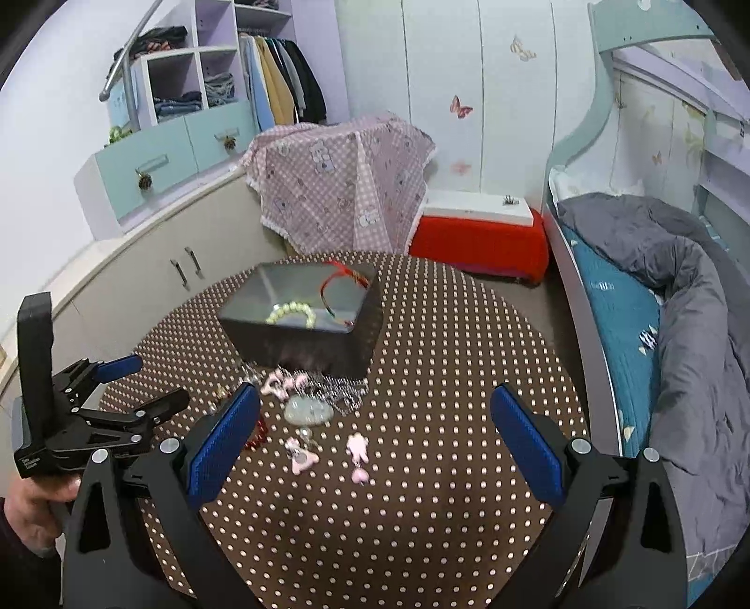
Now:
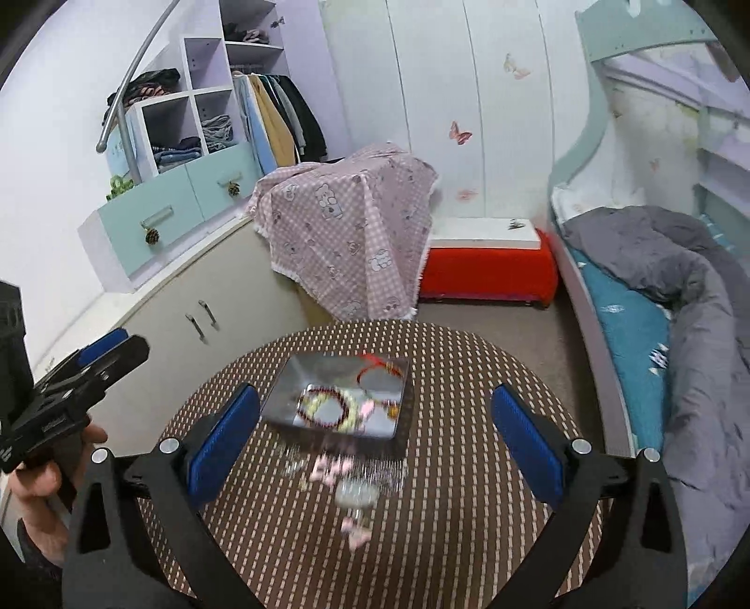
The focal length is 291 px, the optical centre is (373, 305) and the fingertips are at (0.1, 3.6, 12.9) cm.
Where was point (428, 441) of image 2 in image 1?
[392, 370]
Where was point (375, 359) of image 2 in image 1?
[342, 266]
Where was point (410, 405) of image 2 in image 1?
[377, 325]
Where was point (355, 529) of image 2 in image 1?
[301, 449]
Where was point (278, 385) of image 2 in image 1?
[242, 290]
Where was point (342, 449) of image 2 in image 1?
[299, 363]
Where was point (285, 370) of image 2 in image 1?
[252, 279]
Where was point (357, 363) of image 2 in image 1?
[324, 270]
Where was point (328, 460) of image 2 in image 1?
[283, 375]
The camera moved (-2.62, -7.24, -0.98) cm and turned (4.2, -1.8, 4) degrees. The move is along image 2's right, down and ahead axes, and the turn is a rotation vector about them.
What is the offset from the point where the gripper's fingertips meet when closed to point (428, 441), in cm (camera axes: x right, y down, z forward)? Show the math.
Match in image 1: (392, 370)
Lens distortion: too large to triangulate
Depth by eye ≈ 28.2 cm
Right of the camera ≈ 5.9 cm
Down from the camera ≈ 14.6 cm
From the fingertips = (right, down, depth) - fingertips = (5.9, 14.6, 28.2) - (0.1, 3.6, 12.9) = (5.8, 11.0, 15.3) cm
Between the fingers? no
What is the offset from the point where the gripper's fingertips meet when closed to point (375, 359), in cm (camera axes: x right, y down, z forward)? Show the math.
Match in image 1: (342, 266)
Lens distortion: small
Corrected for the turn = (342, 266) rotated by (-4.2, 1.8, -4) degrees = (350, 290)
Shift in y = 290 - 359 = -69 px
Pixels from centre = 290 - 305 = -15 px
Depth = (focal length × move down - pixels from centre × move ahead) / shift = (291 × (-7.24) - (-15) × (-0.98)) / (-69) = (-2106.84 - 14.7) / (-69) = -2121.54 / (-69) = 30.7 cm
Right of the camera = (x - centre x) × depth / focal length = (375 - 373) × 30.7 / 291 = 0.2 cm
Down from the camera = (y - centre y) × depth / focal length = (359 - 305) × 30.7 / 291 = 5.7 cm
From the fingertips = (right, down, depth) - fingertips = (0.2, 5.7, 30.7) - (0.1, 3.6, 12.9) = (0.1, 2.1, 17.8) cm
Between the fingers? no
